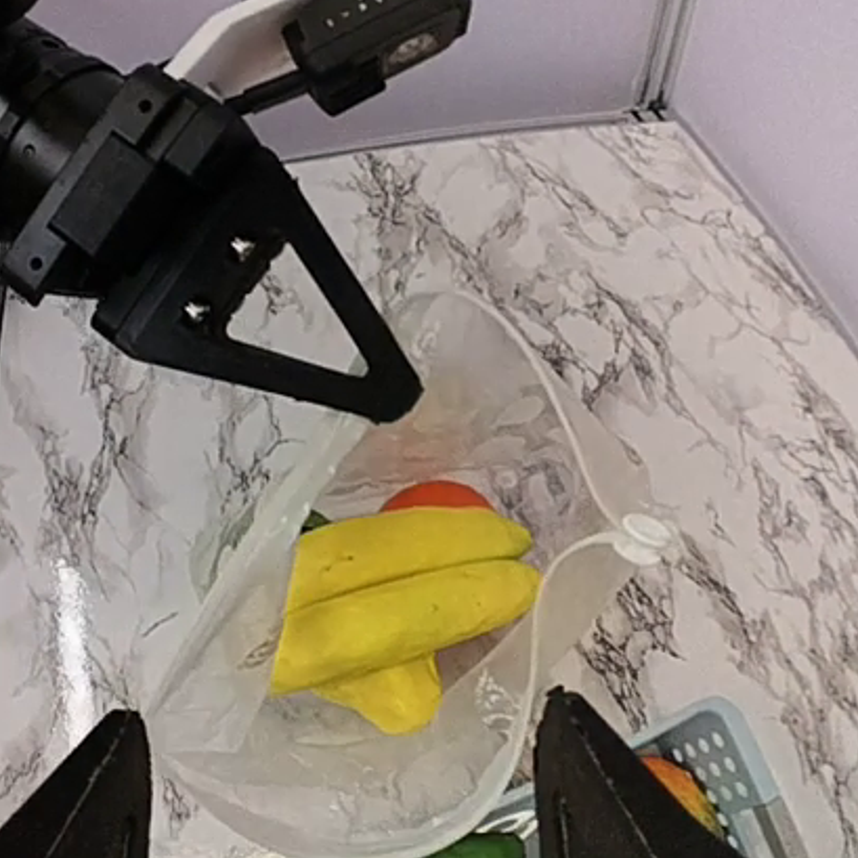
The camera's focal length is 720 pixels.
Please report the distance between the fingertips and the yellow banana @ [399, 594]. I need it in centimeters. Roughly is fine.
22 centimeters
